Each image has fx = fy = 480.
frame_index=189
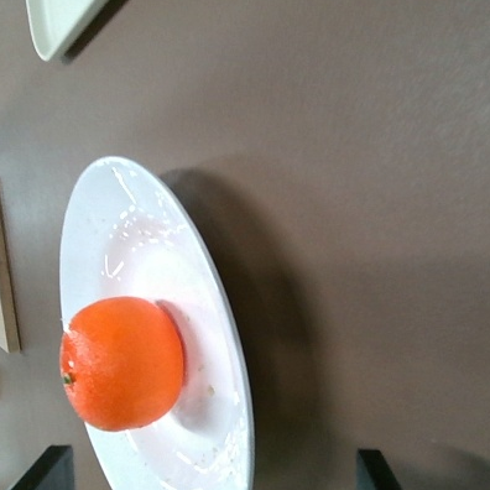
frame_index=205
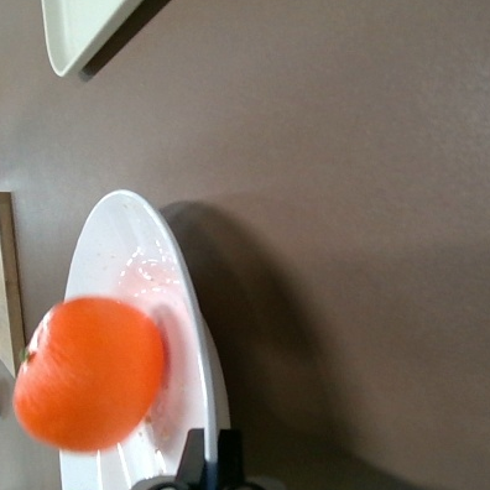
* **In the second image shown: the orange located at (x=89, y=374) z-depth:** 7.8 inches
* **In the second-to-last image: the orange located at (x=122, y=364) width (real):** 2.6 inches
